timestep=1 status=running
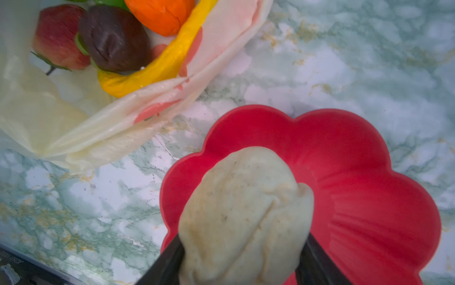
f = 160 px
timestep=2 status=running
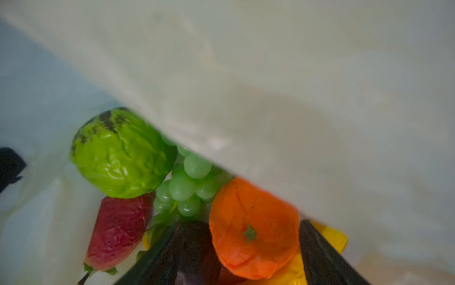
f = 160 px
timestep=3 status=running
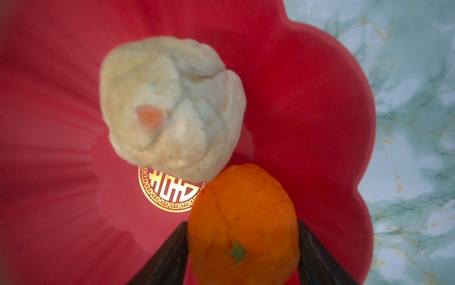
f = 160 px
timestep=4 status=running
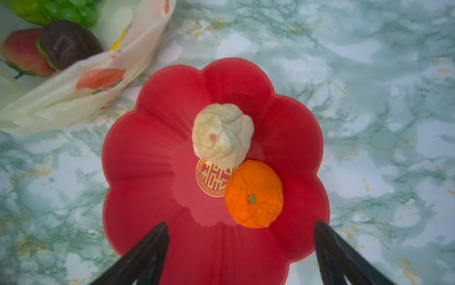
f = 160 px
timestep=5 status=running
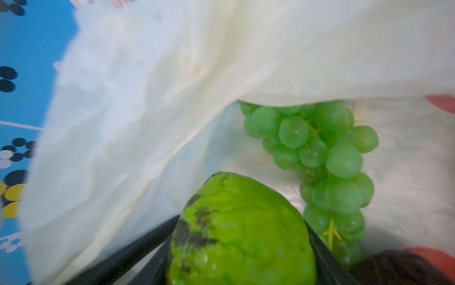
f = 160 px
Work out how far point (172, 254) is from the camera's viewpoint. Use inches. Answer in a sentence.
The camera is separated from point (172, 254) by 2.6 in.

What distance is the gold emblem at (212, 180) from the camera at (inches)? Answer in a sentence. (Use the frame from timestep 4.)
The gold emblem at (212, 180) sits 8.5 in from the camera.

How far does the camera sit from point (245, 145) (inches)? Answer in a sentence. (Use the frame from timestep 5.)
The distance between the lens and point (245, 145) is 6.5 in.

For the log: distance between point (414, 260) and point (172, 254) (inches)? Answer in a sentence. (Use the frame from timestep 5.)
Taking depth into account, point (414, 260) and point (172, 254) are 5.2 in apart.

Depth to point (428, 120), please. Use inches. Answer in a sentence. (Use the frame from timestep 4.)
In camera coordinates, point (428, 120) has a depth of 7.8 in.

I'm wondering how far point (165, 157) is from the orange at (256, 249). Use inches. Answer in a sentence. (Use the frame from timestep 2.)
The Euclidean distance from the orange at (256, 249) to point (165, 157) measures 3.5 in.

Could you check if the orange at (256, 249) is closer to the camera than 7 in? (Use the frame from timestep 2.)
Yes

